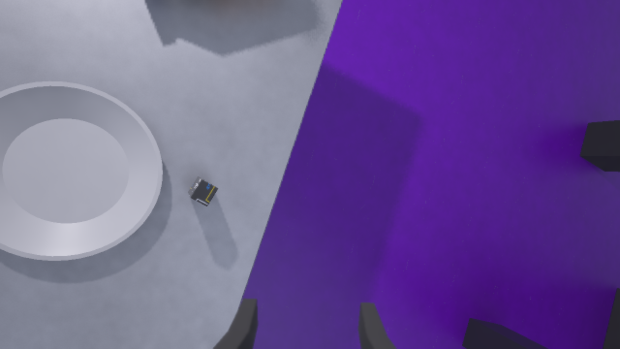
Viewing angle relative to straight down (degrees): 23
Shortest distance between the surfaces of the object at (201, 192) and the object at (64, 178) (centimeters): 3
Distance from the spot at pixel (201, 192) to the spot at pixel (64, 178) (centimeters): 13
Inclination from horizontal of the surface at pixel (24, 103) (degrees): 30
